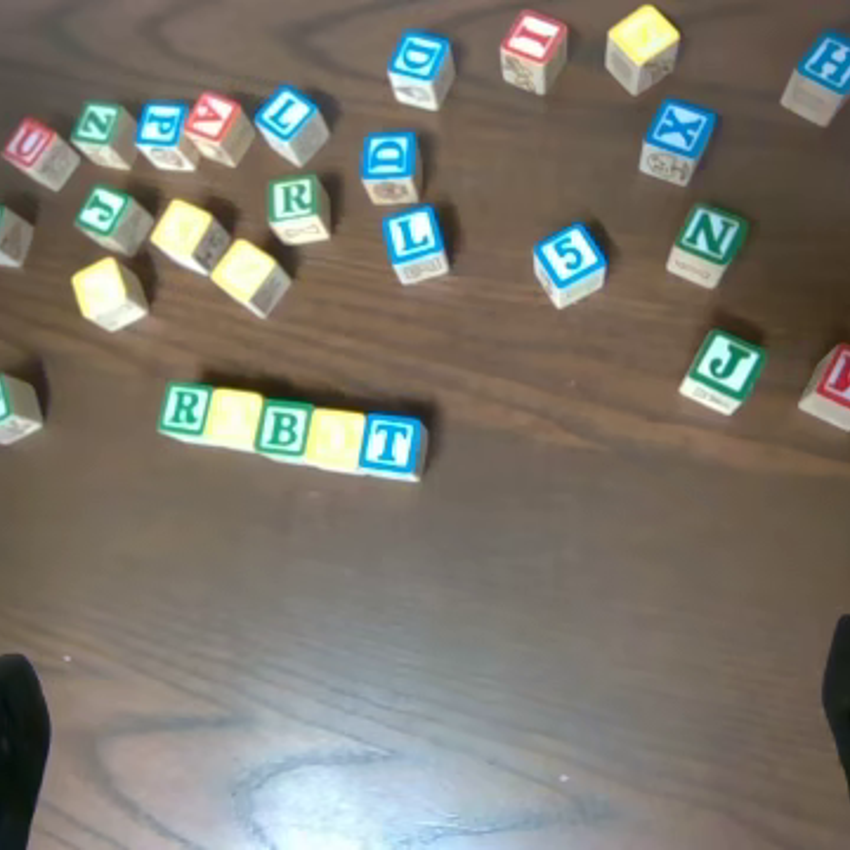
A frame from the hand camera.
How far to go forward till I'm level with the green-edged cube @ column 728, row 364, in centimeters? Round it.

Roughly 29 centimeters

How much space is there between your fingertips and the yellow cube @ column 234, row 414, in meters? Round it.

Roughly 0.35 meters

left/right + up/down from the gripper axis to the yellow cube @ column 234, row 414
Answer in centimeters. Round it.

10 centimeters left / 10 centimeters down

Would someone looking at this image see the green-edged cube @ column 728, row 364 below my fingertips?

No

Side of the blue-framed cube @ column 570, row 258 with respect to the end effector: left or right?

Right

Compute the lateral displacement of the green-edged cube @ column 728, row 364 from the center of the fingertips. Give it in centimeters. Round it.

16 centimeters right

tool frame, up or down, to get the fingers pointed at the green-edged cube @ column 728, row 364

Down

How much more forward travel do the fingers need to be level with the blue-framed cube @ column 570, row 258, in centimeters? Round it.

Roughly 34 centimeters

